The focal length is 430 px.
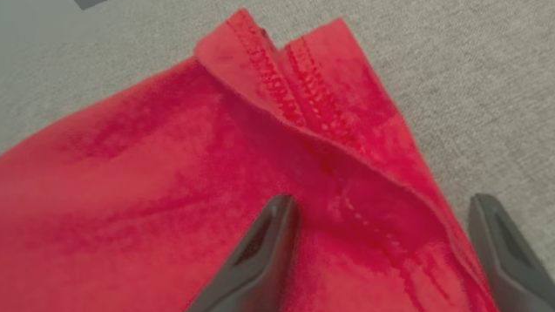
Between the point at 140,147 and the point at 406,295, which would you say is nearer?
the point at 406,295

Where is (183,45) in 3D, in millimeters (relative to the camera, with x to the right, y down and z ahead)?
(-39, -47, 198)

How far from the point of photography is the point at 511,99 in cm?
10.8

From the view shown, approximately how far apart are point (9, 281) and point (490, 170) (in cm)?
12.2

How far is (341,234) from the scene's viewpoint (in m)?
0.098

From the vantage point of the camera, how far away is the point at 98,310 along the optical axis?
0.350 ft

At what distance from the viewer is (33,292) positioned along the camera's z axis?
0.116 meters

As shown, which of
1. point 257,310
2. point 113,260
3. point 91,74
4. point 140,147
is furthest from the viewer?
point 91,74

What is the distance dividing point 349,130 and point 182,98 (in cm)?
5.4

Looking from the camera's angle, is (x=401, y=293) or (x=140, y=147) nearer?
(x=401, y=293)

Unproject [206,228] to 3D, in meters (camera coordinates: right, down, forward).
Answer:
(-0.017, 0.018, 0.112)

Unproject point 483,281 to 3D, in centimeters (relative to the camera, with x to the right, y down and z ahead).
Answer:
(3.9, 2.5, 7.7)

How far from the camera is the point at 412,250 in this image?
88mm

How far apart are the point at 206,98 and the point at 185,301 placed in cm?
5.8

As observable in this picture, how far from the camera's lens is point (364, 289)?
0.286 ft

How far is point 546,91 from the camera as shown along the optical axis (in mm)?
105

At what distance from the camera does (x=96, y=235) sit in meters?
0.121

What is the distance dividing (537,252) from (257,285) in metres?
0.057

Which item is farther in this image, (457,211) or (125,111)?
(125,111)

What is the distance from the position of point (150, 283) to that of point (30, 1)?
0.618 meters

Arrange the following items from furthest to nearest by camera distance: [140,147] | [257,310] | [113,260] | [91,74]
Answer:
[91,74], [140,147], [113,260], [257,310]

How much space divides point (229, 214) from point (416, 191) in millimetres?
47

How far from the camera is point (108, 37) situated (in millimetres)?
238
